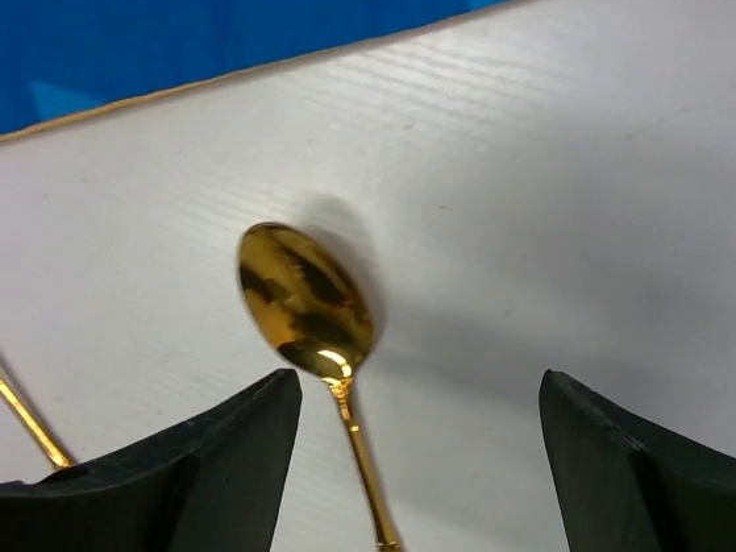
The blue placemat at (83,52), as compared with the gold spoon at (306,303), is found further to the left in the image.
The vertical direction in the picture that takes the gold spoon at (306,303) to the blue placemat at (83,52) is up.
